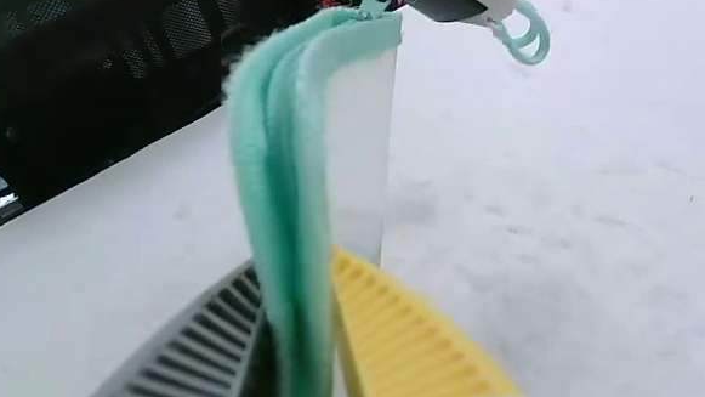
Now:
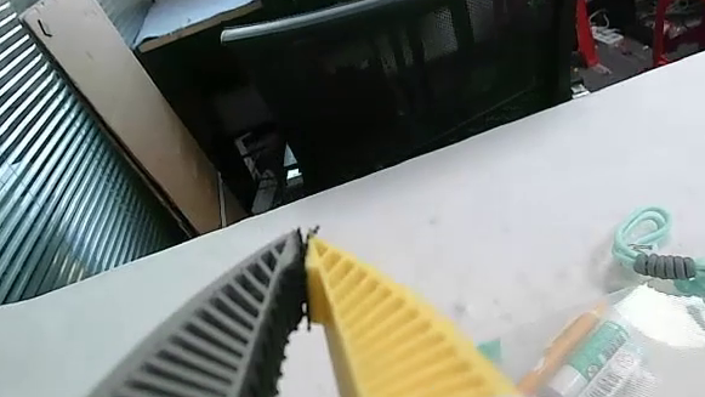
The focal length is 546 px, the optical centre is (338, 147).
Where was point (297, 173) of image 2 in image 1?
[12, 198]
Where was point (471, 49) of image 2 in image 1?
[203, 6]
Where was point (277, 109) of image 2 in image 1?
out of view
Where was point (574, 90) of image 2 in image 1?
hidden
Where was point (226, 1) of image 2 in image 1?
out of view
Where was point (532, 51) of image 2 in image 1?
[273, 7]
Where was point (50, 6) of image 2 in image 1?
out of view
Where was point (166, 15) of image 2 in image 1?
out of view
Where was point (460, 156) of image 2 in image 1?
[209, 129]
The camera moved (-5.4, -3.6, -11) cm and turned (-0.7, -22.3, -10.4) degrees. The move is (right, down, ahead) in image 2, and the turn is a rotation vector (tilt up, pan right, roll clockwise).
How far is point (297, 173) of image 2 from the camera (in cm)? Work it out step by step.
Match in image 1: (12, 198)
Lens distortion: small
Without the rotation = (12, 198) rotated by (0.7, 22.3, 10.4) degrees = (253, 151)
Disparity in x = 253 - 297 = -44 px
Pixels from centre = 253 - 338 = -85 px
Depth = (focal length * move right - pixels from centre * move ahead) / disparity = (546 * (-5.4) - (-85) * (-11)) / (-44) = (-2948.4 - 935) / (-44) = -3883.4 / (-44) = 88.3 cm
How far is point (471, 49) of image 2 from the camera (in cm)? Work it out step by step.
Match in image 1: (203, 6)
Lens distortion: small
Without the rotation = (203, 6) rotated by (0.7, 22.3, 10.4) degrees = (446, -2)
Disparity in y = -2 - 49 = -51 px
Pixels from centre = -2 - 147 = -149 px
Depth = (focal length * move down - pixels from centre * move ahead) / disparity = (546 * (-3.6) - (-149) * (-11)) / (-51) = (-1965.6 - 1639) / (-51) = -3604.6 / (-51) = 70.7 cm
